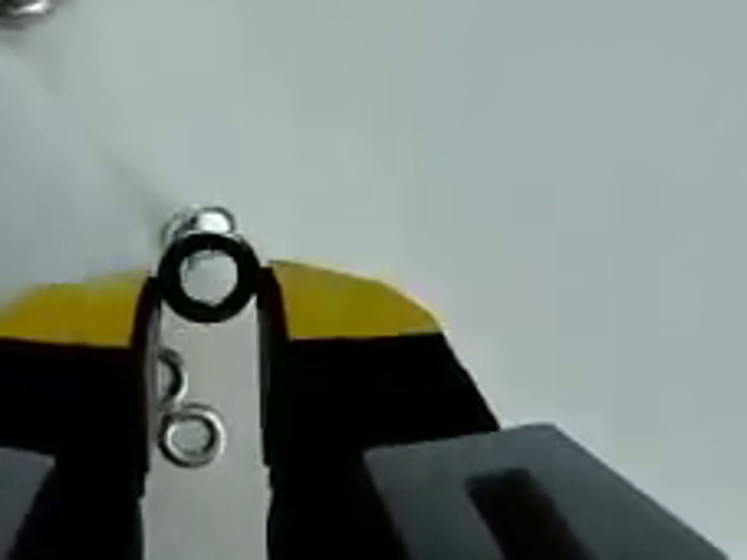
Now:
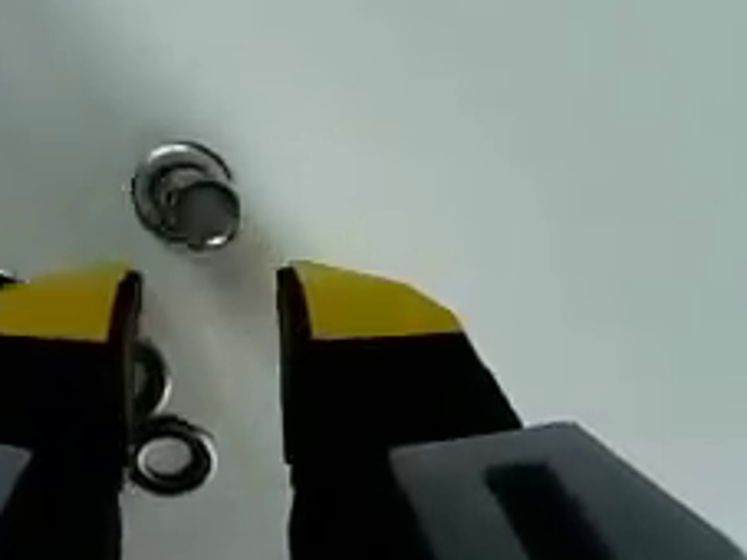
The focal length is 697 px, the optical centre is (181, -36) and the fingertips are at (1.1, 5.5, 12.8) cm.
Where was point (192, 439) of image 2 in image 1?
[209, 420]
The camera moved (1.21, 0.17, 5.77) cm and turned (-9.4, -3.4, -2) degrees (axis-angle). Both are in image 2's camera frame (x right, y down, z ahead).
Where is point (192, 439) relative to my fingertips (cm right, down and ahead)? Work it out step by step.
Same point in image 1: (209, 420)
Lens distortion: too large to triangulate
Estimated depth ≈ 11.8 cm
Right of the camera ≈ 0.2 cm
Down from the camera ≈ 9.7 cm
From the fingertips = (right, down, depth) - fingertips = (0.2, 9.7, 11.8) - (1.1, 5.5, 12.8) = (-0.9, 4.2, -1.0) cm
Between the fingers? no
